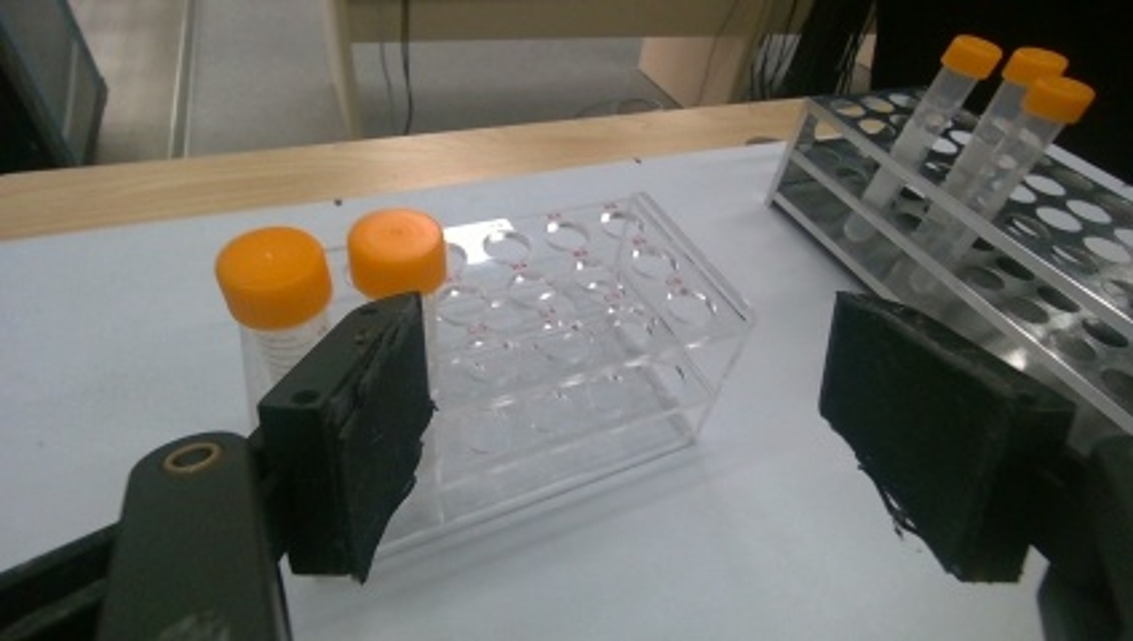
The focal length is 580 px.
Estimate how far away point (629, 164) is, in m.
0.402
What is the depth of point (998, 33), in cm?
105.3
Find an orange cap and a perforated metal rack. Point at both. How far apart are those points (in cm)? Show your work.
Orange cap: pixel (273, 273), depth ~ 11.4 cm
Perforated metal rack: pixel (1027, 321), depth ~ 25.7 cm
Offset across the image ~ 26.3 cm
Depth offset = 25.7 - 11.4 = 14.3 cm
Distance = sqrt(offset across the image**2 + depth offset**2) = sqrt(26.3**2 + 14.3**2) = 29.9 cm
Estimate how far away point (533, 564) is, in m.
0.200
